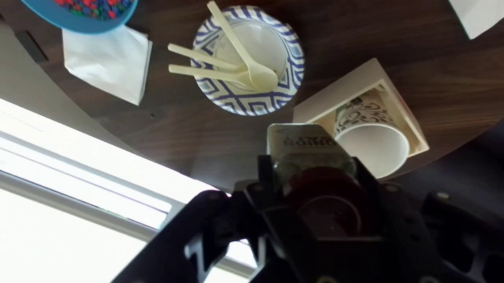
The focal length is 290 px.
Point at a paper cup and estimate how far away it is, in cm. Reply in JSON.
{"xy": [368, 135], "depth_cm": 34.0}
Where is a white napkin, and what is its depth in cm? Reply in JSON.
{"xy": [107, 57], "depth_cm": 43.6}
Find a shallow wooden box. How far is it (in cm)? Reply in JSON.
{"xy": [368, 79], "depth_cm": 35.2}
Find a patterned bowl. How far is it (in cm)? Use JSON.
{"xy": [268, 37], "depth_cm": 37.2}
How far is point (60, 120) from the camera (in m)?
0.863
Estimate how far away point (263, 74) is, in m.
0.399
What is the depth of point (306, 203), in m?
0.123
